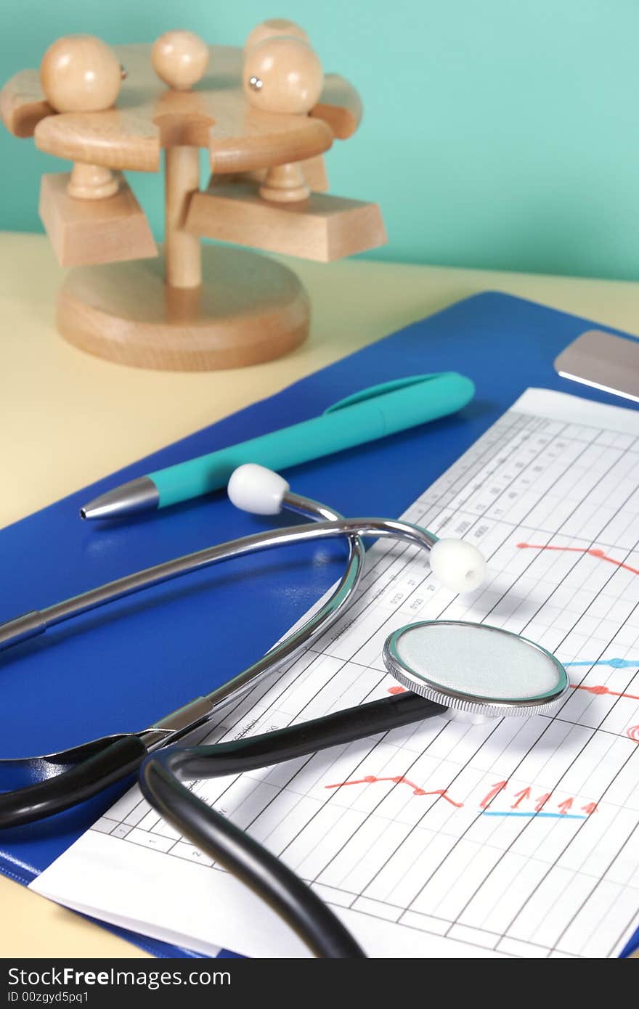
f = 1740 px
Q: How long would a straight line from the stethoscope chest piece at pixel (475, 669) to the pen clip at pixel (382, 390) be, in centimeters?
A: Best guess: 17.8 centimeters.
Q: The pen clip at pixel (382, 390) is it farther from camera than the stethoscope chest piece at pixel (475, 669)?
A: yes
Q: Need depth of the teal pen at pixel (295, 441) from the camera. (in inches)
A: It's about 22.3 inches away.
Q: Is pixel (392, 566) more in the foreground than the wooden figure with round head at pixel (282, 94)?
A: yes
